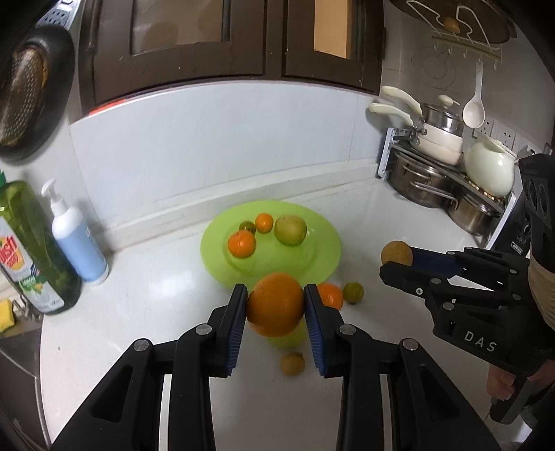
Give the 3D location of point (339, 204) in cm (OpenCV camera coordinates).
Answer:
(14.4, -7.1, 46.3)

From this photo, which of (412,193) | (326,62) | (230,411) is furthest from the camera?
(412,193)

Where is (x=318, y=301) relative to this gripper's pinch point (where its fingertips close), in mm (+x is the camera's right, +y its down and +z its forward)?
(21, -2, -31)

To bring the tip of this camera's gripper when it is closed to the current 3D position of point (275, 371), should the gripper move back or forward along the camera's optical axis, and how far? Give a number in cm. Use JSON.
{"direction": "forward", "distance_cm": 6.8}

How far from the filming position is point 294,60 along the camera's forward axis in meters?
0.352

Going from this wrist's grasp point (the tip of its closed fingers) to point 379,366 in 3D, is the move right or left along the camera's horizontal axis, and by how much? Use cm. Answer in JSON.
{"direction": "right", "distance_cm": 4.0}

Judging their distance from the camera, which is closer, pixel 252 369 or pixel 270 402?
pixel 270 402

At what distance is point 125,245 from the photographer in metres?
0.333

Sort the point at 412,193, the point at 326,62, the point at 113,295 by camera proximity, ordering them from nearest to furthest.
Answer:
the point at 113,295
the point at 326,62
the point at 412,193

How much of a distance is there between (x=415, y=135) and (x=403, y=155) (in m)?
0.074

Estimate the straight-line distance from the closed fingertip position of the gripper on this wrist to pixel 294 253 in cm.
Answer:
20.6

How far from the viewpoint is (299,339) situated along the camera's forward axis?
202 millimetres

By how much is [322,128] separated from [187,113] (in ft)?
0.954

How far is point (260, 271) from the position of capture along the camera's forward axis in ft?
0.997

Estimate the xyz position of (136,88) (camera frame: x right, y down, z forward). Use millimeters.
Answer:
(-245, -262, 250)

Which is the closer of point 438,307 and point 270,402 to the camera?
point 438,307

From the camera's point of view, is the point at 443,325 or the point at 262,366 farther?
the point at 262,366

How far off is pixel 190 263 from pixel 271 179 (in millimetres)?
236

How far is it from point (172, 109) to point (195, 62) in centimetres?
12.2

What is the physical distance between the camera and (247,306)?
109 millimetres

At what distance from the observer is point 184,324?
0.776 ft

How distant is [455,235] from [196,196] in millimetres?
611

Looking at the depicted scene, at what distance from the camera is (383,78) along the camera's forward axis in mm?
468

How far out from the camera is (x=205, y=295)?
0.274 m

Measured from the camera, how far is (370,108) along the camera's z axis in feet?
1.400

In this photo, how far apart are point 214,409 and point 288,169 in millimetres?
444

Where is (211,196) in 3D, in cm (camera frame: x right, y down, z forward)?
(-12.0, -7.4, 38.7)
